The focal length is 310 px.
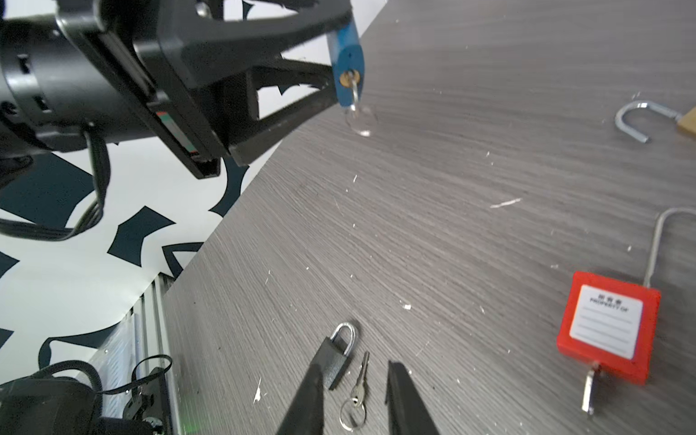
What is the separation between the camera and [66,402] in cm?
29.5

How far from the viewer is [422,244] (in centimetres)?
28.6

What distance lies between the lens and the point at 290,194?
1.542 feet

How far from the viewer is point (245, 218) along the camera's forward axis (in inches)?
20.35

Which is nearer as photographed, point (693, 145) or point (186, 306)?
point (693, 145)

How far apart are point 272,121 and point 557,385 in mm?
221

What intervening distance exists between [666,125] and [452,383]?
232mm

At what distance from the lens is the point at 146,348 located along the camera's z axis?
49.8 cm

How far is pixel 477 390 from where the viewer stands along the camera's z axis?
0.679ft

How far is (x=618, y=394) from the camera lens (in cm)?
16.6

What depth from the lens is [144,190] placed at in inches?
21.60

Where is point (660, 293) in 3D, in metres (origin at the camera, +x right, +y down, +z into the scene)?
(0.181, 0.041, 0.174)

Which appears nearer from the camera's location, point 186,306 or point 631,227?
point 631,227

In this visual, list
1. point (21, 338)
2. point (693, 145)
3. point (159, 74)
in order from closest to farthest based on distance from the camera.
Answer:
point (159, 74)
point (693, 145)
point (21, 338)

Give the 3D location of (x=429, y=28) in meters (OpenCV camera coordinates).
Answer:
(0.127, -0.277, 0.462)

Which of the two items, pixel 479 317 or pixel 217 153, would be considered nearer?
pixel 217 153

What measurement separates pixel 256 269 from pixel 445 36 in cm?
41.0

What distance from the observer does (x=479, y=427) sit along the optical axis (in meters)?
0.197

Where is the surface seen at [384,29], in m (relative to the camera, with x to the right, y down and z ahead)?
(0.066, -0.328, 0.552)

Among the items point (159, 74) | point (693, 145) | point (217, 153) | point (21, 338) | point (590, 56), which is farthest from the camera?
point (21, 338)

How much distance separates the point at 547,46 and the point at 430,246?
238 mm

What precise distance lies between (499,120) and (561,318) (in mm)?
187

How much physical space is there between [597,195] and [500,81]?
167mm
